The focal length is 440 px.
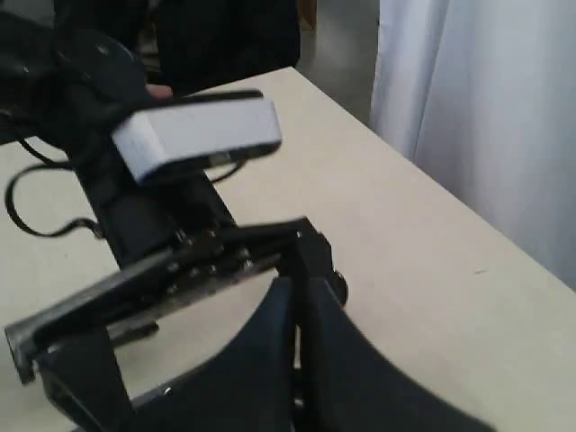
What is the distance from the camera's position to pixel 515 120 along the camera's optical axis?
2.765ft

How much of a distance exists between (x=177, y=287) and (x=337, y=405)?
0.647ft

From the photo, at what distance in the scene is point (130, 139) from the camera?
0.209 metres

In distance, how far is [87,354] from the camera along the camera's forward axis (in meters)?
0.223

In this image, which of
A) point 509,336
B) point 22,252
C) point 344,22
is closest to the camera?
point 509,336

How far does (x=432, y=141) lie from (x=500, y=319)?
2.088 feet

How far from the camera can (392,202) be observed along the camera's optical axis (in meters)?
0.639

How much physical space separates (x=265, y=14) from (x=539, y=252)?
0.772m

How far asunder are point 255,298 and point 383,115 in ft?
2.367

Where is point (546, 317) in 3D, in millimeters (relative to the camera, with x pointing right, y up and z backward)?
(290, -133, -501)

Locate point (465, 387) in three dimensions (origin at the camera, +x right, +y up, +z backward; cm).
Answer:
(17.7, -18.8, -44.5)

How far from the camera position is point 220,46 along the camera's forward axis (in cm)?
103.0

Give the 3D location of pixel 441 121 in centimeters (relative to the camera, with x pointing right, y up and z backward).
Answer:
(34.8, 17.5, -100.8)

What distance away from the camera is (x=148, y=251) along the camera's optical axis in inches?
9.31

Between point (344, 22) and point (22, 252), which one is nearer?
point (22, 252)

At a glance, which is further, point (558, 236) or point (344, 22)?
point (344, 22)

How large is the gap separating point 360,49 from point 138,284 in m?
2.642

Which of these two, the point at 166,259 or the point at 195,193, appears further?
the point at 195,193

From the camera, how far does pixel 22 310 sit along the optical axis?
0.512 meters

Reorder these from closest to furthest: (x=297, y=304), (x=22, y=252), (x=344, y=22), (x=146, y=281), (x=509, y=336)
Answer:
(x=297, y=304)
(x=146, y=281)
(x=509, y=336)
(x=22, y=252)
(x=344, y=22)

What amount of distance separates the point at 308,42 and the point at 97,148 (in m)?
2.682

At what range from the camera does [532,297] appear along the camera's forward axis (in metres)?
0.520

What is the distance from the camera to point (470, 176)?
0.988 metres
